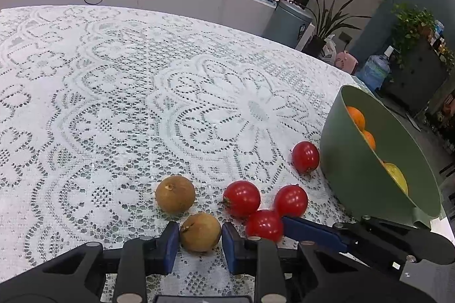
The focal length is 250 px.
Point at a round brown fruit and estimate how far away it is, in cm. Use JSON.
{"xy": [200, 233], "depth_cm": 14.9}
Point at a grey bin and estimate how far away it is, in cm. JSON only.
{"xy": [289, 21], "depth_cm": 131.5}
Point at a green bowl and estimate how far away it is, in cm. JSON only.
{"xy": [359, 180], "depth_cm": 19.7}
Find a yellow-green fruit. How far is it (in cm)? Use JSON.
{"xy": [397, 172], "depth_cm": 21.3}
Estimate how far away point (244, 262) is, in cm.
10.1
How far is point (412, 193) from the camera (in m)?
0.251
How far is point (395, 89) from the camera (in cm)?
211.4
